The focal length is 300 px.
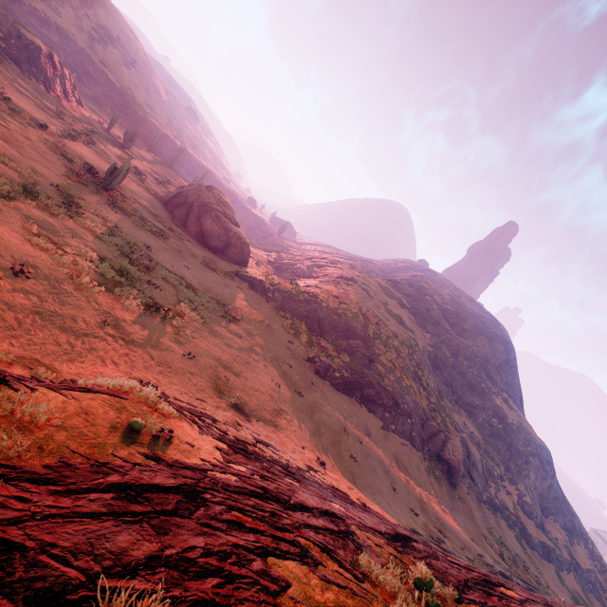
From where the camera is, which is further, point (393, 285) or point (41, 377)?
point (393, 285)

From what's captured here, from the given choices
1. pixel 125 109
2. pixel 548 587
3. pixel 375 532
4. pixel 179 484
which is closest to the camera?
pixel 179 484

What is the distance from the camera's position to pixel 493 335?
201 feet

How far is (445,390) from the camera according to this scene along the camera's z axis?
43344 millimetres

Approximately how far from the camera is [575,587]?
34281 millimetres

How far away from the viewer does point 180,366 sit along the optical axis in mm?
12516

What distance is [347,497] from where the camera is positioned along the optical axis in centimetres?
1166

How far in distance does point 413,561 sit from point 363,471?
13.3 meters

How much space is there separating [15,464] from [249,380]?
12456 millimetres

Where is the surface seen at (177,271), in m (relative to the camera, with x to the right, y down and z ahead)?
(-8.36, -2.11, 20.19)

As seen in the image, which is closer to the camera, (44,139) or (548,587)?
(44,139)

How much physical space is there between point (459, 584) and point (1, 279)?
14004mm

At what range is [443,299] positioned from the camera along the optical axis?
2484 inches

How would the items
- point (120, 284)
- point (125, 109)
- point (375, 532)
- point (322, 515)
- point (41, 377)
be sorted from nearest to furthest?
point (322, 515) → point (375, 532) → point (41, 377) → point (120, 284) → point (125, 109)

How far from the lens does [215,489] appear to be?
459 centimetres

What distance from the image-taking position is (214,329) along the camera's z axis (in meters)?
17.7

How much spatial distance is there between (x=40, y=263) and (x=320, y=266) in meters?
44.2

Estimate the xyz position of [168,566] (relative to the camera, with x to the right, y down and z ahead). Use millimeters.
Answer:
(-1149, 2237, 2580)

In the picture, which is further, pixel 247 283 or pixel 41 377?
pixel 247 283

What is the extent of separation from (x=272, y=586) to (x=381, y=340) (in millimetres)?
33074

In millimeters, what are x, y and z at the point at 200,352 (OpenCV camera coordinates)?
(-4938, 2344, 14562)

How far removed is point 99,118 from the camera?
43.6m

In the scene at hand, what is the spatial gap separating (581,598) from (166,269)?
178ft
